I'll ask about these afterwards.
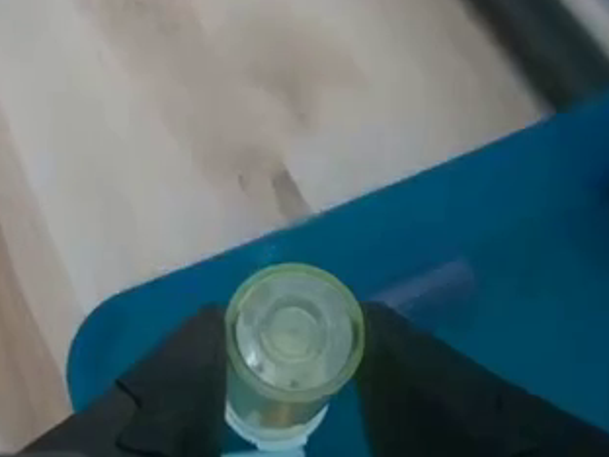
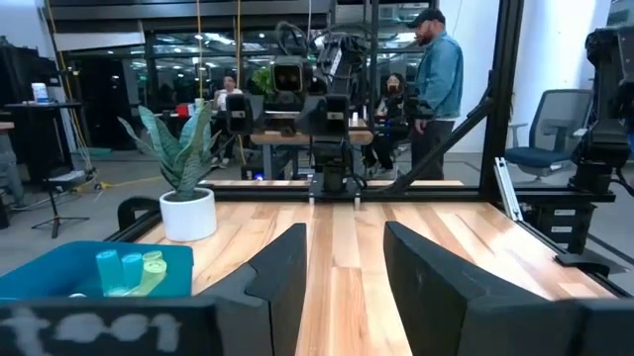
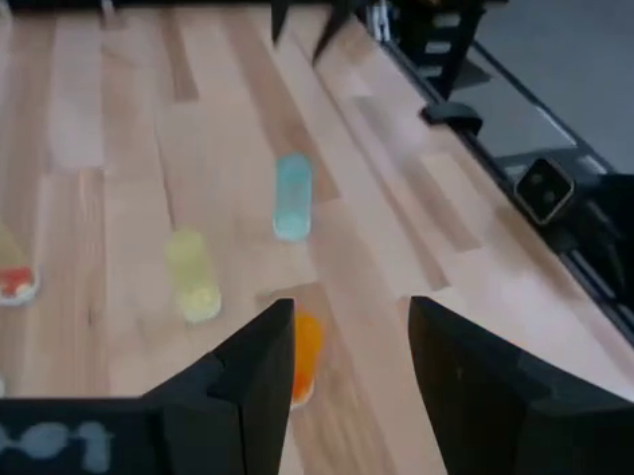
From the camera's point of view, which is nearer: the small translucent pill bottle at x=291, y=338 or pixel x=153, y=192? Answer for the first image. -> The small translucent pill bottle at x=291, y=338.
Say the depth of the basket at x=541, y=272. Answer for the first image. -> Roughly 221 millimetres.
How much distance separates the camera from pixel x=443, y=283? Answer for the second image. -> Roughly 66 millimetres.
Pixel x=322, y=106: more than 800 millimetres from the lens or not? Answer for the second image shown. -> No.
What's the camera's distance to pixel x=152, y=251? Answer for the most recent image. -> Roughly 293 millimetres.
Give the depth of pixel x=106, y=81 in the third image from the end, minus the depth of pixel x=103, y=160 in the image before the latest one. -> -4770 millimetres.
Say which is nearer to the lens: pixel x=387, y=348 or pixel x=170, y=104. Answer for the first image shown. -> Pixel x=387, y=348.
